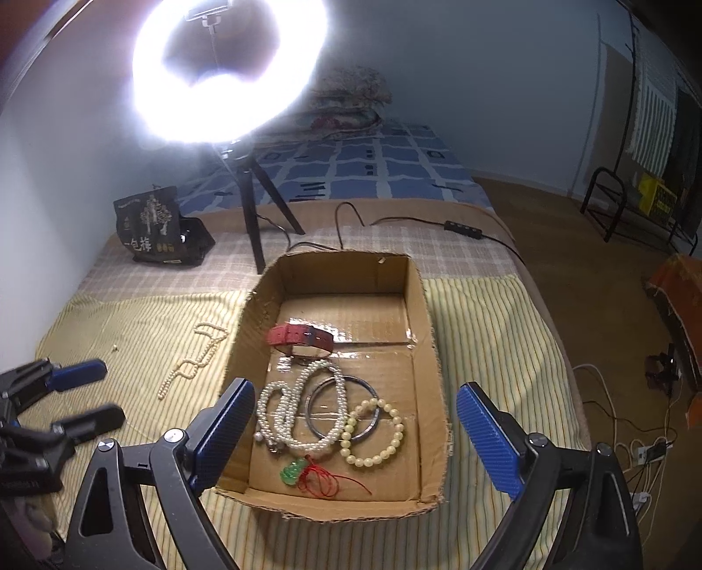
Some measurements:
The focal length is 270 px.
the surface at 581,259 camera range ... 91.5 cm
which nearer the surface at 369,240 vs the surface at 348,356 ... the surface at 348,356
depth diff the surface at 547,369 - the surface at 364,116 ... -62.0 cm
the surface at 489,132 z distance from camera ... 122.4 cm
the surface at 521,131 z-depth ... 116.2 cm
